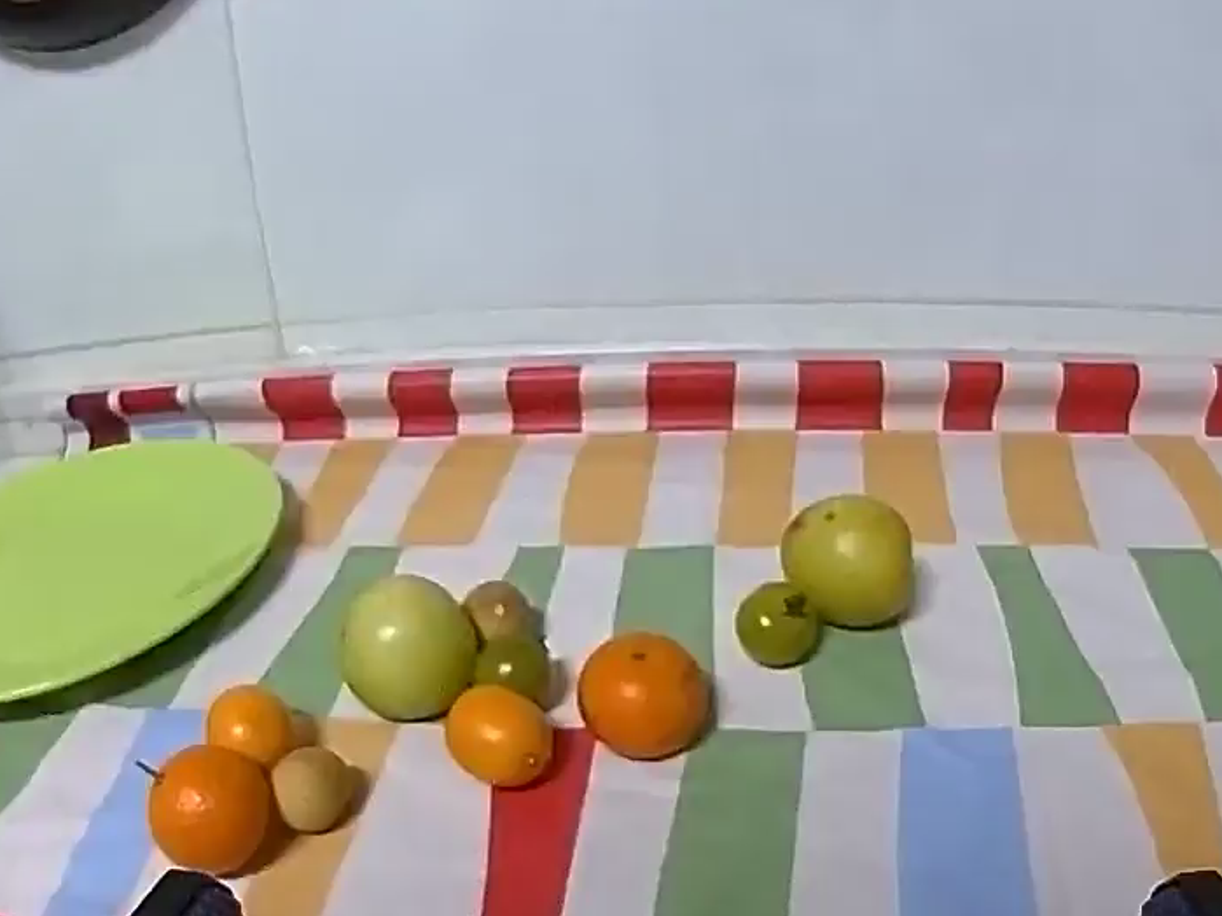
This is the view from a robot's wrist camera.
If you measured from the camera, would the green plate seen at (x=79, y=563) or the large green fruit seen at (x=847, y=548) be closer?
large green fruit
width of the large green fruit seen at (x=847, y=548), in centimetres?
4.7
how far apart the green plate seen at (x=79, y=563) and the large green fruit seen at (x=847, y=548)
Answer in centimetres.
35.8
